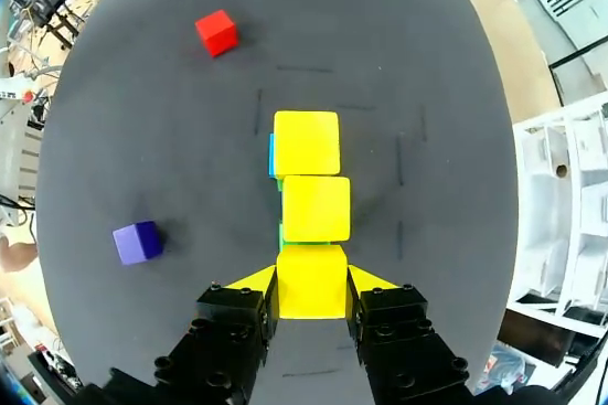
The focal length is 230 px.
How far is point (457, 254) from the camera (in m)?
0.21
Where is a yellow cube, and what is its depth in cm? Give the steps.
Pixel: (315, 202)
Endpoints: (283, 209), (349, 209)
Size in pixels = 349 - 283 = 66 px
True size ~ 2.9 cm
Distance from the camera = focal length * true size / size in pixels = 230 * 2.9 / 66 = 10.1 cm
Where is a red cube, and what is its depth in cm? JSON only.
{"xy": [216, 29], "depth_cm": 15.8}
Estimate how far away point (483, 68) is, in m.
0.24
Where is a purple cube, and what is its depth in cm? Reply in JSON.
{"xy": [138, 241], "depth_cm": 13.5}
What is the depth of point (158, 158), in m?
0.17
